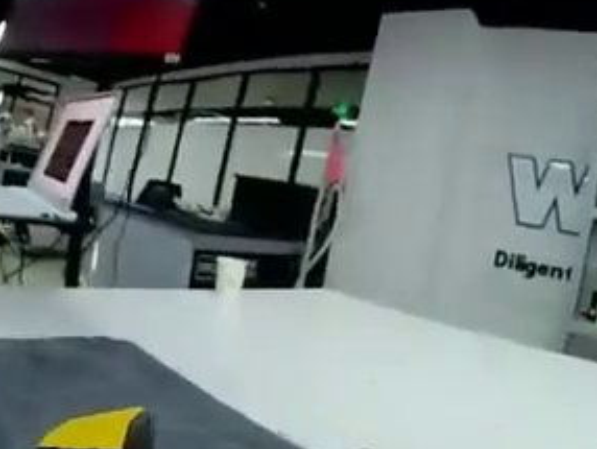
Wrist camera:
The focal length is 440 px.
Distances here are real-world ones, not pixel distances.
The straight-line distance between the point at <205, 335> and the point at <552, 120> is 8.8ft.
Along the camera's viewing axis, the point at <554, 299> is 7.8ft out.
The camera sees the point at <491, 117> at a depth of 8.9ft.
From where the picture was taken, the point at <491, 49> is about 9.0ft away.
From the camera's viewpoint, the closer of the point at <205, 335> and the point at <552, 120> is the point at <205, 335>.
